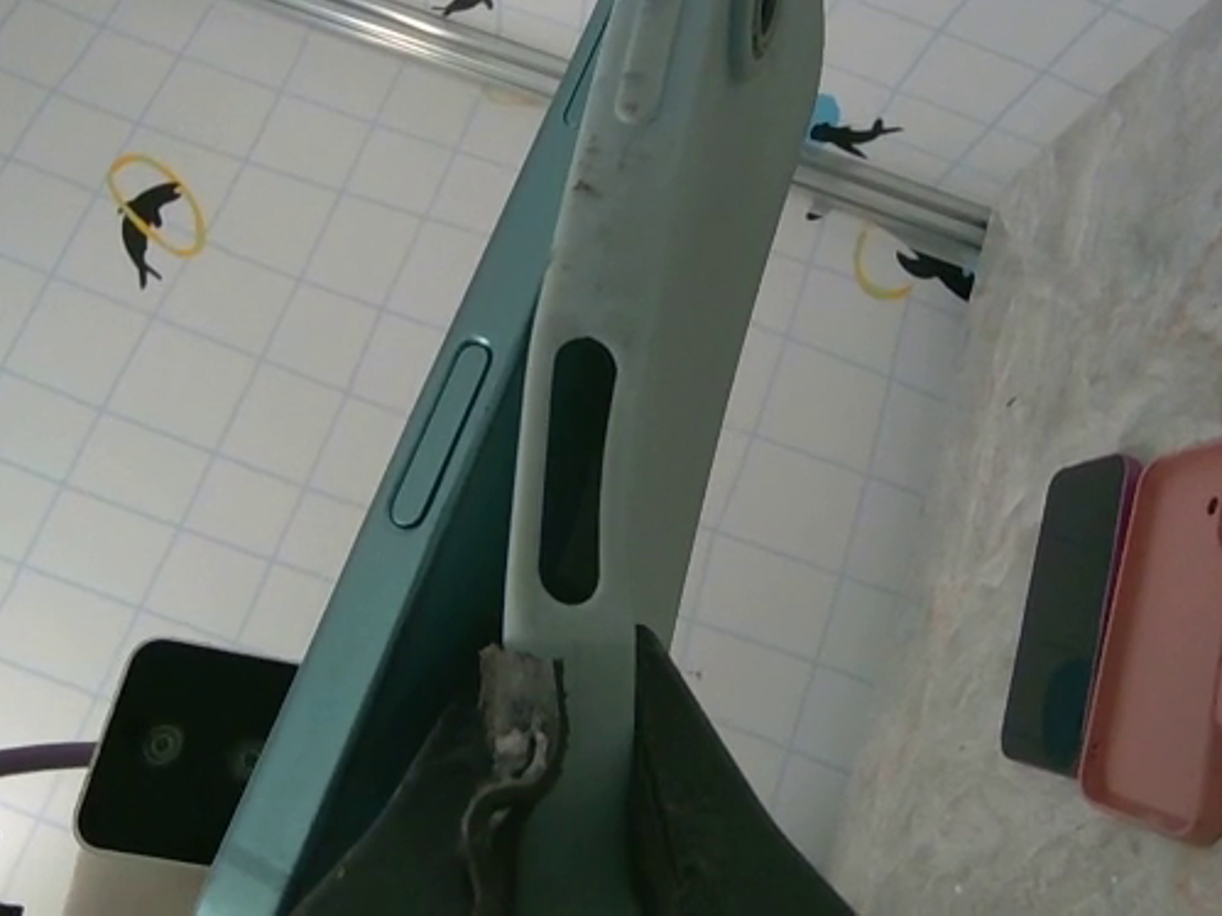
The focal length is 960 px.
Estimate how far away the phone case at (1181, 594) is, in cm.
37.8
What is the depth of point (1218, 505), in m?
0.377
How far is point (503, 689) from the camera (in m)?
0.076
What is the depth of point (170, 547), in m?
0.735
